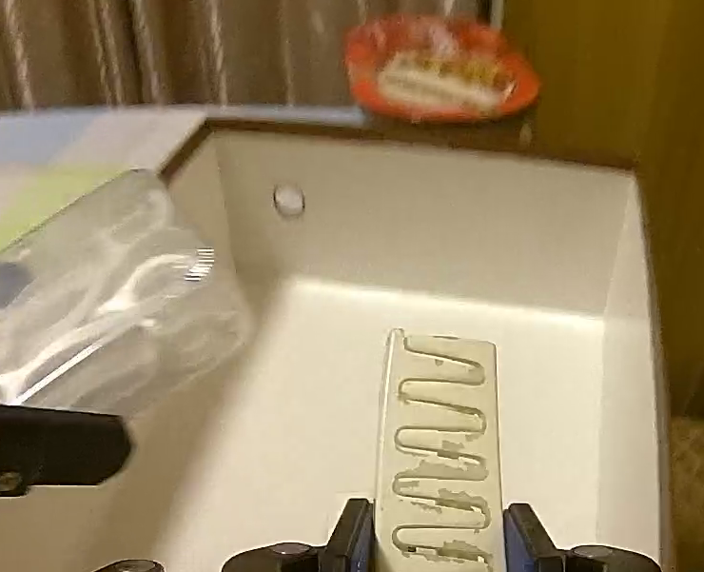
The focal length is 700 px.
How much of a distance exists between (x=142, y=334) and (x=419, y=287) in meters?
0.290

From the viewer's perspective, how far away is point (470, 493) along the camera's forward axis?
0.421 feet

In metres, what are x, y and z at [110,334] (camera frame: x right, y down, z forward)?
(-0.053, 0.010, 0.149)

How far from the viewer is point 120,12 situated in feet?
4.803

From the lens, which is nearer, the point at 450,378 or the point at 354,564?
the point at 354,564

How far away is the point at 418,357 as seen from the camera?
0.147m

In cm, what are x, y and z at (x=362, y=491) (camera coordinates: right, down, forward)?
(0.4, 9.8, 33.3)

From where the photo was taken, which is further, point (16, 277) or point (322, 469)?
point (322, 469)

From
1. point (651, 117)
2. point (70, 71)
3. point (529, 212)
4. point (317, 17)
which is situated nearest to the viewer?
point (529, 212)

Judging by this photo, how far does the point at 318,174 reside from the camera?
1.303 feet

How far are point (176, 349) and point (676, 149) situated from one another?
0.607m

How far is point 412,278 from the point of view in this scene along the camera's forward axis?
42.5cm

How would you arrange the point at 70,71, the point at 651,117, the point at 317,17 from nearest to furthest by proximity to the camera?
the point at 651,117 < the point at 317,17 < the point at 70,71

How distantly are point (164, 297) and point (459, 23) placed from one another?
1.555 ft

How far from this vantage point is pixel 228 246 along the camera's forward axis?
442 millimetres

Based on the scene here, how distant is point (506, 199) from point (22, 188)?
16.73 inches

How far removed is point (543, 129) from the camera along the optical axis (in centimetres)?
64.6

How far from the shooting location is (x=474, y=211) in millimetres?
384

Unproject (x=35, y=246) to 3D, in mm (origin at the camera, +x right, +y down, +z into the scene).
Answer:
(-78, -11, 163)

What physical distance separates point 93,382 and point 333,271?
295mm

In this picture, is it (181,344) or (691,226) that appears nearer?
(181,344)

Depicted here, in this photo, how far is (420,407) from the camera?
140mm

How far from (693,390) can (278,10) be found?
1.149 meters
